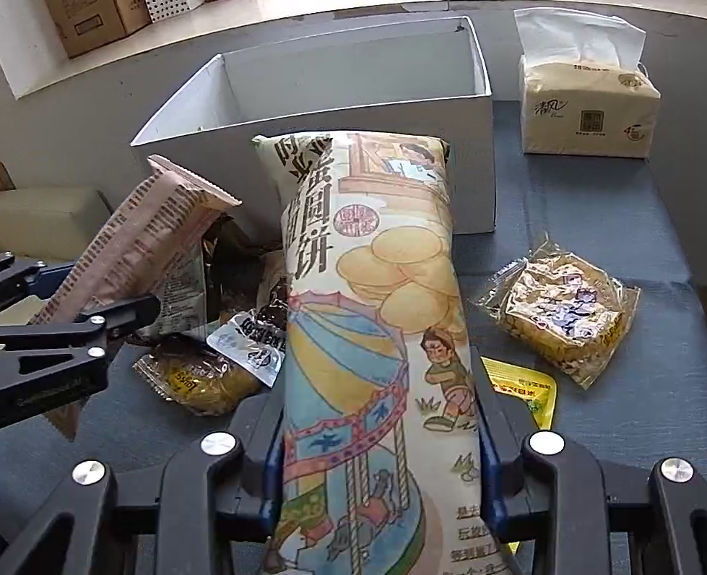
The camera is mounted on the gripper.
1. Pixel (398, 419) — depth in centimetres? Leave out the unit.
8.1
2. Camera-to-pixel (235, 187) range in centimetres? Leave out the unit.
33.8
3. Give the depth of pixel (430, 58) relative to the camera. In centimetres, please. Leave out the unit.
41.9
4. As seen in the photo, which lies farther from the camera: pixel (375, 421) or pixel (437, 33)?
pixel (437, 33)
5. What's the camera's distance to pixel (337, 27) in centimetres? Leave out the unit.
47.6
